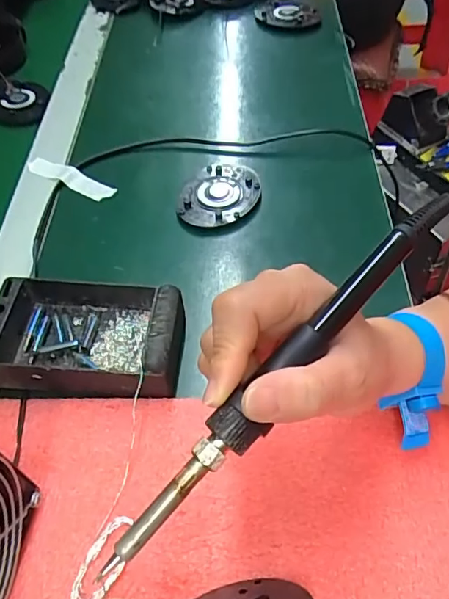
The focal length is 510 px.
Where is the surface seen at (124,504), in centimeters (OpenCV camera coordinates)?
(-5.8, 11.9, 29.1)

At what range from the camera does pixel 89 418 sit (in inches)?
12.89

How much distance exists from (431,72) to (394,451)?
6.871ft

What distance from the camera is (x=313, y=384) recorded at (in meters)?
0.182

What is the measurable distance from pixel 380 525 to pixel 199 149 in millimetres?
380

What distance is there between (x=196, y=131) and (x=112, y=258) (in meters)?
0.176

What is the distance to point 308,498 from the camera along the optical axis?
28.7 centimetres

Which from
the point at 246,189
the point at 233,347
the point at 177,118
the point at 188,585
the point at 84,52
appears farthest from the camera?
the point at 84,52

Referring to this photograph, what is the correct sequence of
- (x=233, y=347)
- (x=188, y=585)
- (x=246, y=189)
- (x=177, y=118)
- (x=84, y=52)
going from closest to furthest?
(x=233, y=347) < (x=188, y=585) < (x=246, y=189) < (x=177, y=118) < (x=84, y=52)

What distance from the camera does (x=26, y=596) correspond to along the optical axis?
0.265 meters

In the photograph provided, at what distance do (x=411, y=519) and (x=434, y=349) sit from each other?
9.7 centimetres

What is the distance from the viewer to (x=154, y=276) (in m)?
0.415

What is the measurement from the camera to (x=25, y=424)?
12.89 inches

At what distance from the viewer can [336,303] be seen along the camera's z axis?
8.09 inches

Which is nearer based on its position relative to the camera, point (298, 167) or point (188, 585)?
point (188, 585)

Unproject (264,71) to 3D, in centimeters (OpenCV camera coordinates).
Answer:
(4.7, -26.2, 59.9)

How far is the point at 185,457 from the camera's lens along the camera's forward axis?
30.6cm

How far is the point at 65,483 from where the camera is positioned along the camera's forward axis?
0.987ft

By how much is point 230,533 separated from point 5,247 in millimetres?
311

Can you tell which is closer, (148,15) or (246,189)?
(246,189)

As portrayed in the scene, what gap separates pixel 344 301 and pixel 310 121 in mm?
344

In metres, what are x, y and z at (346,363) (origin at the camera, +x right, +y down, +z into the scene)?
(0.049, 0.026, 0.199)
